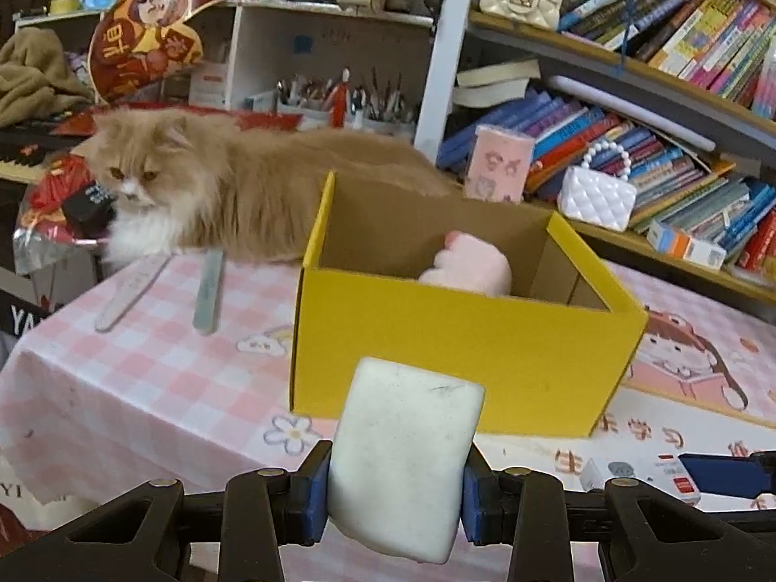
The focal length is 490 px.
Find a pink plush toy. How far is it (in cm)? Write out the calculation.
Pixel: (467, 264)
Edges: (436, 257), (510, 270)
Size in pixels = sqrt((510 - 436)^2 + (270 - 257)^2) = 75 px
Real size ≈ 7.2 cm
Depth = focal length * real size / size in pixels = 490 * 7.2 / 75 = 47.0 cm
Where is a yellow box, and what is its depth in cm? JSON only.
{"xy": [551, 350], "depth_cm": 32.4}
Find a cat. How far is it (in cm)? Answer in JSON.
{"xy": [191, 180], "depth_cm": 48.6}
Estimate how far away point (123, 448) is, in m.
0.341
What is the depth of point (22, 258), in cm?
53.0
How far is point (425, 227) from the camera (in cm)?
49.1
